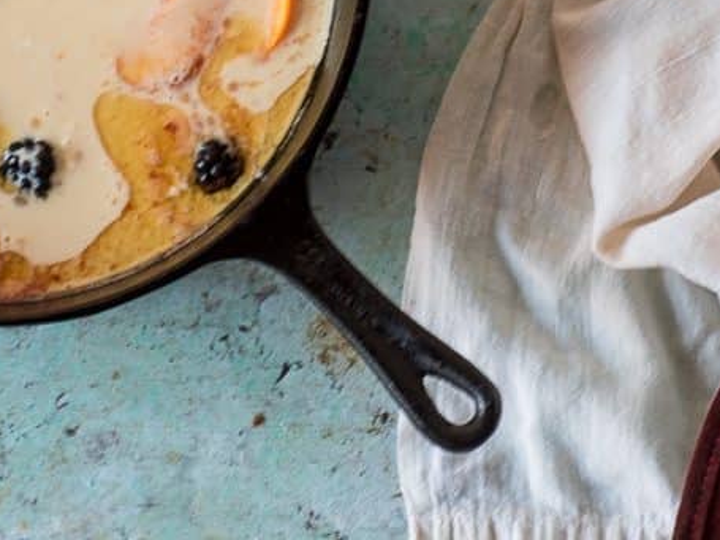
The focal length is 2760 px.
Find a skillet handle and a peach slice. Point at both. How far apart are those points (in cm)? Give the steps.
Skillet handle: at (369, 320), depth ≈ 107.7 cm
Peach slice: at (170, 35), depth ≈ 116.0 cm
Offset in the image plane ≈ 13.6 cm
Depth offset = 116.0 − 107.7 = 8.3 cm
Distance = √(offset in the image plane² + depth offset²) = √(13.6² + 8.3²) = 15.9 cm
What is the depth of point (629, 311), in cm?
115.5
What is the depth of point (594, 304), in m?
1.159
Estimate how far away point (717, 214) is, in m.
1.128
